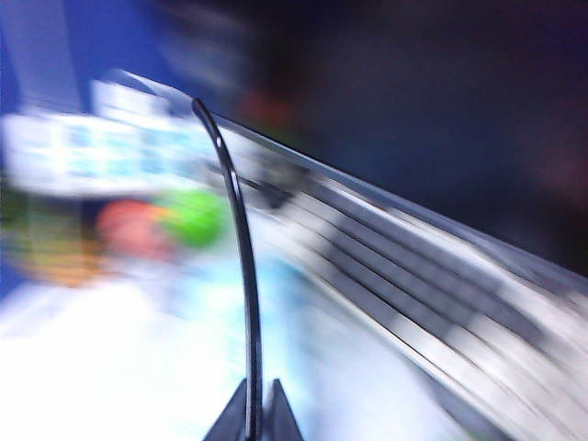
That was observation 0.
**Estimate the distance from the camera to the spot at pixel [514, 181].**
I'd say 0.189 metres.

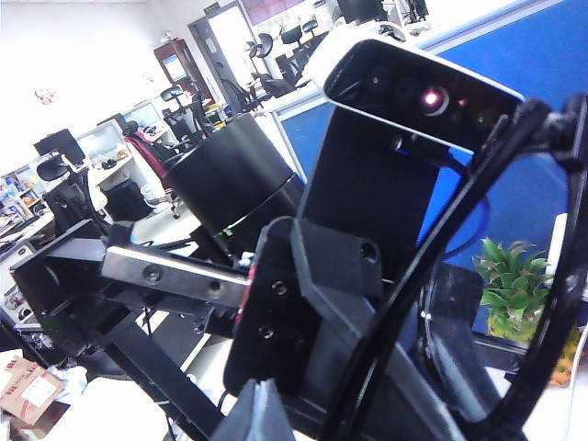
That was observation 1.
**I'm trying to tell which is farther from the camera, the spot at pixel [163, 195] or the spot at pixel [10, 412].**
The spot at pixel [163, 195] is deeper.

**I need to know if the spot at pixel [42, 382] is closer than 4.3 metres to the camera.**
Yes

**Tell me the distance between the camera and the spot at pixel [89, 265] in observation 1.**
The spot at pixel [89, 265] in observation 1 sits about 0.377 metres away.

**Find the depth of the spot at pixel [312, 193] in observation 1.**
Around 0.151 metres.

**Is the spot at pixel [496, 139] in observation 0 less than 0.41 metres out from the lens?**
Yes

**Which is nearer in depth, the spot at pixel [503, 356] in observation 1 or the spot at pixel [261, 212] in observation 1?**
Looks like the spot at pixel [503, 356] in observation 1.

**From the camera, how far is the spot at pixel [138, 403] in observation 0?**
0.453 metres.

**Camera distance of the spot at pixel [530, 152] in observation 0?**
Depth: 0.171 metres.

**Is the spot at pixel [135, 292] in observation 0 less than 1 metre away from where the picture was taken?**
Yes

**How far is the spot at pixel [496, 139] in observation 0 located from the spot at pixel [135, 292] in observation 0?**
Around 0.507 metres.

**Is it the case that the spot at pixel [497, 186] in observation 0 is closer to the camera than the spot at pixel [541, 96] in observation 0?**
No

